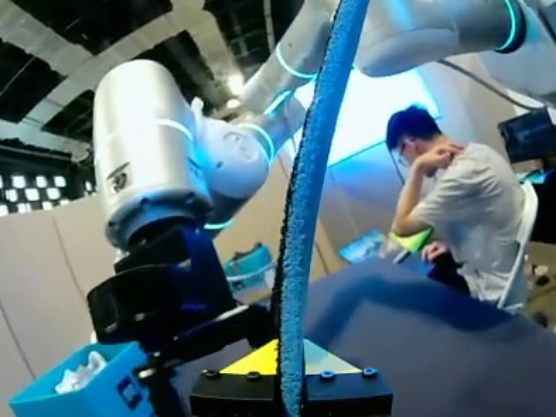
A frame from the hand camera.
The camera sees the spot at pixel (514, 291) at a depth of 30.4 in.
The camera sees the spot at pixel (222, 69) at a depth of 228.1 in.
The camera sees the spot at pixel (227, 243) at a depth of 99.0 in.
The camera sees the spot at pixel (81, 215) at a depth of 90.1 in.
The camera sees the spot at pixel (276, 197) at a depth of 93.4 in.
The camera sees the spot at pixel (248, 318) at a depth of 7.3 in.
